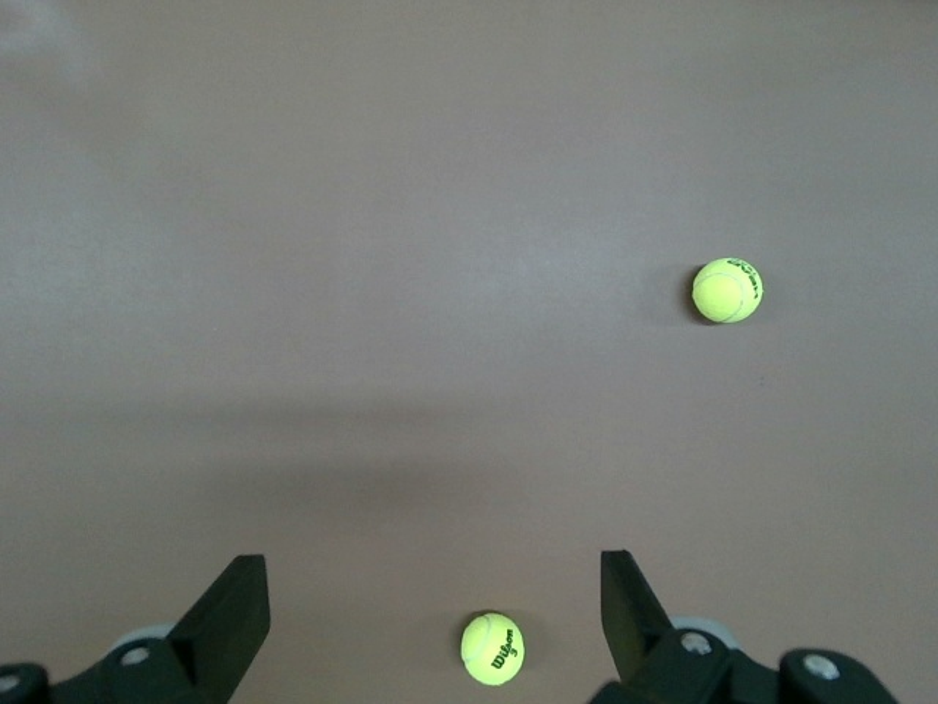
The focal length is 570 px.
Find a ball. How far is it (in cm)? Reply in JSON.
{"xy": [493, 644], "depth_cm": 58.0}
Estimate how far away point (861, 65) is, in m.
0.599
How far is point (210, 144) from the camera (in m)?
0.602
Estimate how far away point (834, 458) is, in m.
0.625
